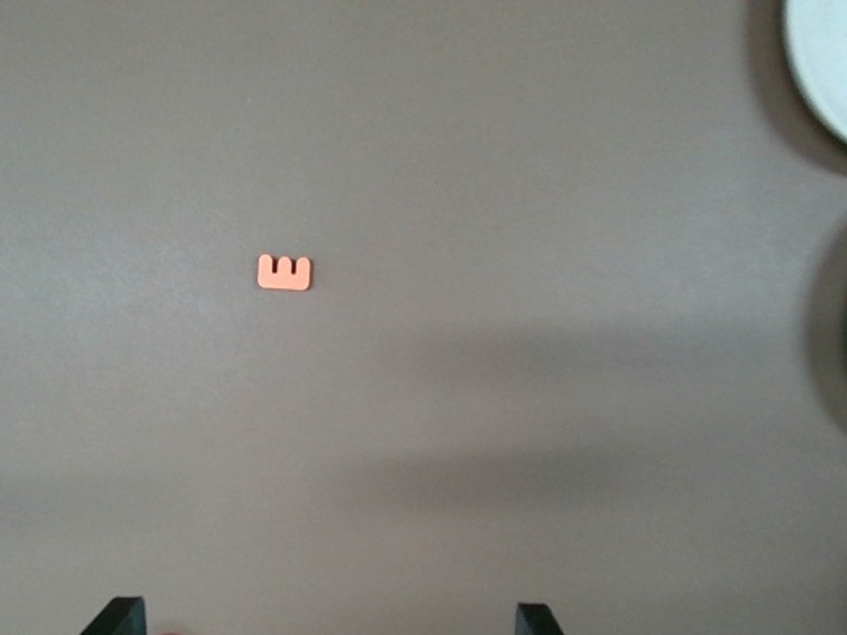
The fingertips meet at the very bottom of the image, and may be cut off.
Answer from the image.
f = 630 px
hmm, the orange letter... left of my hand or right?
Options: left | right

left

